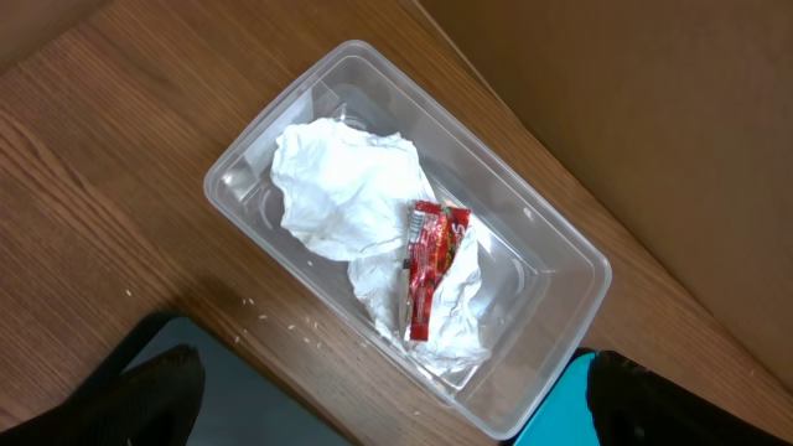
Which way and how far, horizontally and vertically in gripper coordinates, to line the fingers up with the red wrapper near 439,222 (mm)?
Move 41 millimetres right and 104 millimetres down.
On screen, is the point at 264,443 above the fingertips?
No.
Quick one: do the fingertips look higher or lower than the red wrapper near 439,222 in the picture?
The fingertips are lower in the picture.
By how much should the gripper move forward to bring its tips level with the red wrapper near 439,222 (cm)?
About 29.2 centimetres.
